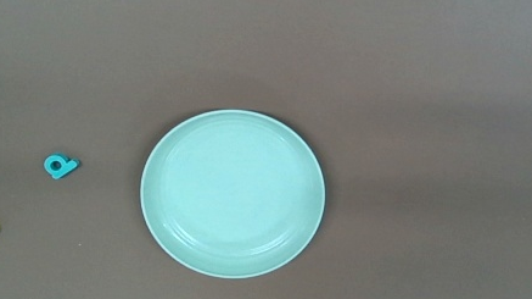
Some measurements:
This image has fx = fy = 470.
- I'm wondering whether the round pale mint-green plate is less wide than 28 cm. Answer in JSON.
- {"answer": true}
- What distance is the round pale mint-green plate from the camera at? Give it in cm. Answer in JSON.
- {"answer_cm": 52.8}
